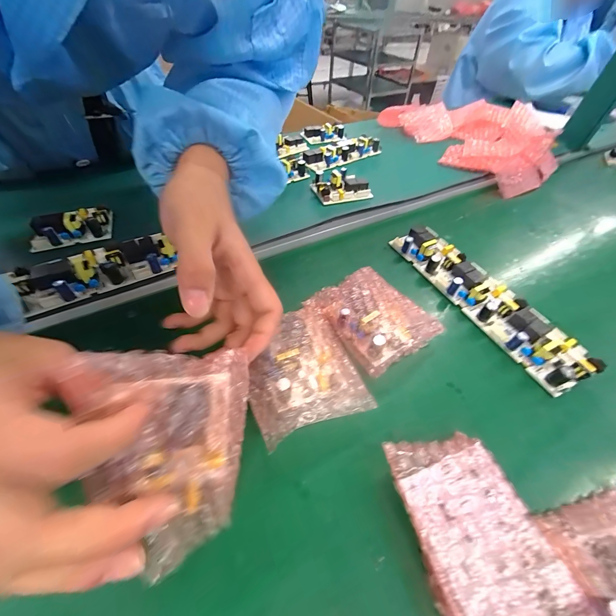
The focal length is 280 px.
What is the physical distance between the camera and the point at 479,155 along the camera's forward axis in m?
0.51

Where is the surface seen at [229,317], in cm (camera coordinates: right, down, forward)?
(-6.4, 0.8, 23.2)

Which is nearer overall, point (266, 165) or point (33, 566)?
point (33, 566)

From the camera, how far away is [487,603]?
0.15 meters

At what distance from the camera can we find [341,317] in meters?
0.27

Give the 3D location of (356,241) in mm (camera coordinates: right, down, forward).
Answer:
(68, -94, 402)

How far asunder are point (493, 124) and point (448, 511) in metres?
0.76

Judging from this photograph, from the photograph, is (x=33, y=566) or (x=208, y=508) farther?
(x=208, y=508)

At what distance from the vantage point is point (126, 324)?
0.29m

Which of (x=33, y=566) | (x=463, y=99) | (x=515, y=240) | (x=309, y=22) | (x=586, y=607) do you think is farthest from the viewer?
(x=463, y=99)

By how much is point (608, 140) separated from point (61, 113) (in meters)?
1.23

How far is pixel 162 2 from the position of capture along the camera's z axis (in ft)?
0.71

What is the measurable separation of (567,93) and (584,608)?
47.15 inches

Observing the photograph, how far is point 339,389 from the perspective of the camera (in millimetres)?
218

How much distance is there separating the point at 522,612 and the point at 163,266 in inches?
14.68

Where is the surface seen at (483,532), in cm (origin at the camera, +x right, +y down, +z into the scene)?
(10.5, 13.4, 17.0)

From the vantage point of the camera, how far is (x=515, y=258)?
0.39 metres

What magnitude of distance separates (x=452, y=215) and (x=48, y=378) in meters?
0.50

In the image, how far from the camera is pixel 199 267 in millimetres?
167

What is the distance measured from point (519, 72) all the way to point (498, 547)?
1.10 m

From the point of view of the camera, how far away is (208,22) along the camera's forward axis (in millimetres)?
227

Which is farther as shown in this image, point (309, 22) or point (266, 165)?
point (309, 22)

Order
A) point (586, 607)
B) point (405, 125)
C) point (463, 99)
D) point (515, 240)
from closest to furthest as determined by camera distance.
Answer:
point (586, 607) < point (515, 240) < point (405, 125) < point (463, 99)
